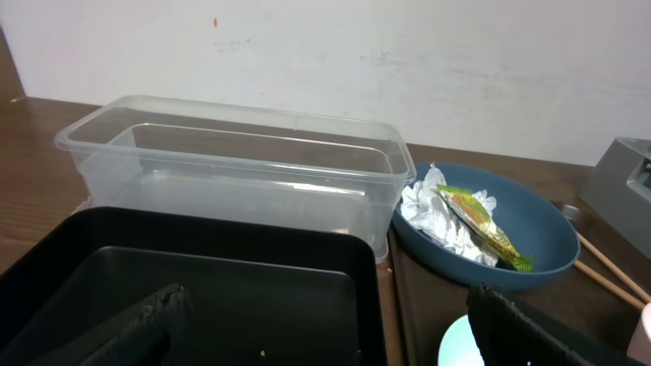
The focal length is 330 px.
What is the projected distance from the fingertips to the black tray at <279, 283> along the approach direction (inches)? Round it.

6 inches

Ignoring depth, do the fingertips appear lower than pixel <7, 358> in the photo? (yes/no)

no

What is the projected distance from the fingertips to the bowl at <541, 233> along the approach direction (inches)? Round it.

10 inches

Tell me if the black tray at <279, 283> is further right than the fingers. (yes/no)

no

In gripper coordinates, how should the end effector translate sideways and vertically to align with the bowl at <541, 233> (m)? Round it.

right 0.25 meters, then down 0.15 meters

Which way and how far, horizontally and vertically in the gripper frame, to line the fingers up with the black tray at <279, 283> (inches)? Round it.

left 2 inches, then down 6 inches

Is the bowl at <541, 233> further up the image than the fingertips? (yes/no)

yes

